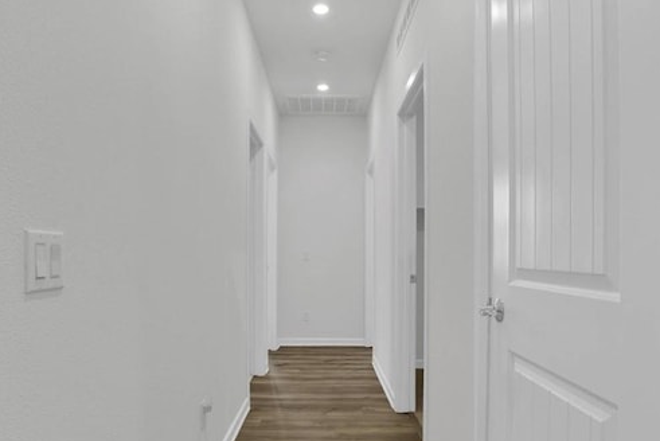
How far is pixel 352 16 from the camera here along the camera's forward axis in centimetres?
328

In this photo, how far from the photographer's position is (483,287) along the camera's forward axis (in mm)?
1433

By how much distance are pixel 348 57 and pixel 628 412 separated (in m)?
3.60

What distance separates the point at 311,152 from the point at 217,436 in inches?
146

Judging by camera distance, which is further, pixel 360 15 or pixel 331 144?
pixel 331 144

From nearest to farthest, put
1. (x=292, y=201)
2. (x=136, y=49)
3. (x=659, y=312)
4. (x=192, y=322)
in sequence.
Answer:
(x=659, y=312) → (x=136, y=49) → (x=192, y=322) → (x=292, y=201)

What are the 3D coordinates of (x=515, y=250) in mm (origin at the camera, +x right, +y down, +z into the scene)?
(482, 80, 1229)

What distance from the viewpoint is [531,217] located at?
1138 mm

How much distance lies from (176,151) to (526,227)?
1198 millimetres

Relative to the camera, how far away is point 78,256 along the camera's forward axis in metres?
0.99

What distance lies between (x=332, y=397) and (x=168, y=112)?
2.60 m

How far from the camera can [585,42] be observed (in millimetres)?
926

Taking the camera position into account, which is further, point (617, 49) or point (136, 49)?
point (136, 49)

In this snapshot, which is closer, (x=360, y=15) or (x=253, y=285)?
(x=360, y=15)

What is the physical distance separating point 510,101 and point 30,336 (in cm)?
124

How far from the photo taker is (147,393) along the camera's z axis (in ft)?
4.47

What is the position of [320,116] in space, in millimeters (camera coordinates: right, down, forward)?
(-118, -1218, 5454)

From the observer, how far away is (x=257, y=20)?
3.34 m

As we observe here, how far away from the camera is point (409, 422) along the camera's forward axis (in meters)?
2.98

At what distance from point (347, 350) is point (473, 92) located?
404 cm

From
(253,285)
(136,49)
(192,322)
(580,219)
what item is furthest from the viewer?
(253,285)

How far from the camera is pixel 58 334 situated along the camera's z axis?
908 mm

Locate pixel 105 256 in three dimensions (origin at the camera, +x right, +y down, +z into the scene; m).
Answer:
(-0.56, 0.09, 1.12)
